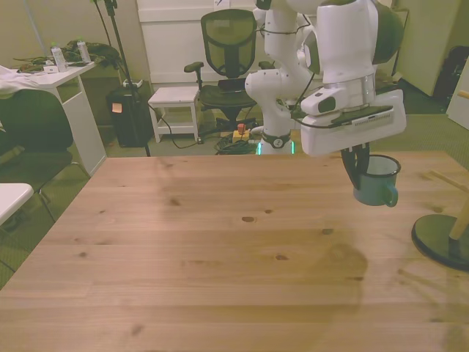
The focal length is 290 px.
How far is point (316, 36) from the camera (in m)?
0.524
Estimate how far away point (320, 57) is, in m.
0.506
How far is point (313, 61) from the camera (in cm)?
54.2
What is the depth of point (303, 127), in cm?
53.9
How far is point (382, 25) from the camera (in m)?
0.522
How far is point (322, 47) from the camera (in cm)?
48.8
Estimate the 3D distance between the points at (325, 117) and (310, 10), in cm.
33.9
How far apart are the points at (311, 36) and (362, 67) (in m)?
0.123
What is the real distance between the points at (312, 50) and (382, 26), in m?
0.130
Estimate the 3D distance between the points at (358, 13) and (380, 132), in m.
0.213
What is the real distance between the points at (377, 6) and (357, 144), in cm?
27.3
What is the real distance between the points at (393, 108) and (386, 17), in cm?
16.4
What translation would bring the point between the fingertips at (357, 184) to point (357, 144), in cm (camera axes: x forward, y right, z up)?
-4.0, -1.8, 7.8
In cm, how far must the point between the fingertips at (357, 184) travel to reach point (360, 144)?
9.0
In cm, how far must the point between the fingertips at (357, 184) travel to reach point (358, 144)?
9.2
